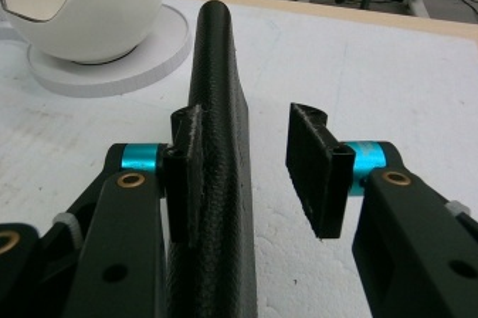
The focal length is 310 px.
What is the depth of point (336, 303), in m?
0.16
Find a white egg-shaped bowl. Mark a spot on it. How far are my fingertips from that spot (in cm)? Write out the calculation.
Where the fingertips would meet: pixel (245, 165), depth ≈ 11.2 cm
White egg-shaped bowl: pixel (84, 17), depth ≈ 22.8 cm
Forward = object depth − fingertip depth = 22.8 − 11.2 = 11.6 cm
Right of the fingertips ≈ -11.0 cm
Down from the fingertips ≈ -10.3 cm
Straight-line distance = √(forward² + right² + down²) = √(11.6² + (-11.0)² + (-10.3)²) = 19.0 cm
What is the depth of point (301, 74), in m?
0.29
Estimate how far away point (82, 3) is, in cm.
22.1
